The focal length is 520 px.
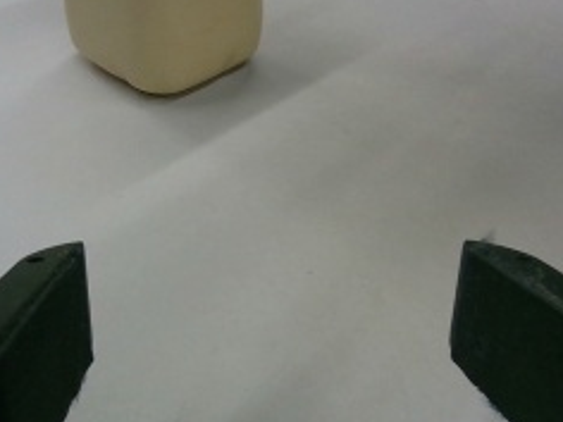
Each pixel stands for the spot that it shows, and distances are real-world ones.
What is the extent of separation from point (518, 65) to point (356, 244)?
0.641 ft

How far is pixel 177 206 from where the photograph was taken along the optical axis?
0.208 metres

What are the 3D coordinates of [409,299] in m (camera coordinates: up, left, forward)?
(-0.032, -0.045, 0.188)

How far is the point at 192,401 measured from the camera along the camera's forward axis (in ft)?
0.490

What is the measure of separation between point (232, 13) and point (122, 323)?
160 mm

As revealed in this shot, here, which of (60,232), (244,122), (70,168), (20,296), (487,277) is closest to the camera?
(20,296)

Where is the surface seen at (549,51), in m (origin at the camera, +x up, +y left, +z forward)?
(0.101, -0.169, 0.350)

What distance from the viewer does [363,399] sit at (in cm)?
15.8

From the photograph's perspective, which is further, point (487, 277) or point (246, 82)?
point (246, 82)

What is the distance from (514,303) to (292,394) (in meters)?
0.087

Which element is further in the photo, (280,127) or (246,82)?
(246,82)

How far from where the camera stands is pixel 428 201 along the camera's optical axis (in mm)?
229

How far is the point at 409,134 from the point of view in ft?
0.865

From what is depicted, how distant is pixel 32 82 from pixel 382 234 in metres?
0.193

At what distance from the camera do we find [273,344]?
0.549 ft

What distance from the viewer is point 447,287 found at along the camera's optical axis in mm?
194

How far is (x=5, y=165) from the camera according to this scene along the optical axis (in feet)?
0.700
